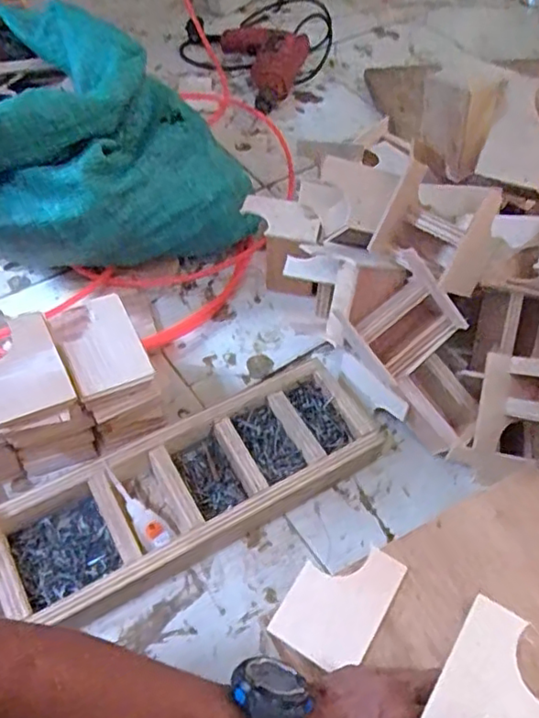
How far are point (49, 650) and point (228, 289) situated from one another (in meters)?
0.57

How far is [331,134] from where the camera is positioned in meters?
1.07

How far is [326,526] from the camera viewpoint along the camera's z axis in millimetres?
643

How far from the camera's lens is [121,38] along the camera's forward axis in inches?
32.71

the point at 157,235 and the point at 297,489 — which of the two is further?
the point at 157,235

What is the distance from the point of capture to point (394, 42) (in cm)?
120.6

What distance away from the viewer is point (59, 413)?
0.56m

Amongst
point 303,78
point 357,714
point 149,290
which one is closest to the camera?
point 357,714

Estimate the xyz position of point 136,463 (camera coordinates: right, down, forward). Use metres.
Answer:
(-0.141, 0.111, 0.642)

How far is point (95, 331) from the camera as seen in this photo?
60.7 centimetres

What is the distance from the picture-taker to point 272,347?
0.78 m

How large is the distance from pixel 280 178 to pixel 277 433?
0.47 metres

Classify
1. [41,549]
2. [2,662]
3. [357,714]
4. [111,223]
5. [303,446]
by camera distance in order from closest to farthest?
[2,662], [357,714], [41,549], [303,446], [111,223]

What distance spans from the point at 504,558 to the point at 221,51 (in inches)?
40.15

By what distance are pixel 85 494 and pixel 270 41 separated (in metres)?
0.86

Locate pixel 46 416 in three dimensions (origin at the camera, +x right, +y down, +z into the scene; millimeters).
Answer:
(-203, 53, 558)

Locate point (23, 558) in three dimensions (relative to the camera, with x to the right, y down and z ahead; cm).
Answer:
(-24.1, 19.5, 59.3)

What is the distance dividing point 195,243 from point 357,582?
0.50 metres

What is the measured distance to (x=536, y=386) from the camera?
61.5 centimetres

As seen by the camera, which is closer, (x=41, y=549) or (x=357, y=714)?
(x=357, y=714)

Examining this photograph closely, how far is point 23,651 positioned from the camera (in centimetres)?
30.9

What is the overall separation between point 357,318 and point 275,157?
465 mm

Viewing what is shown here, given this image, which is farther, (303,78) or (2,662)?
(303,78)
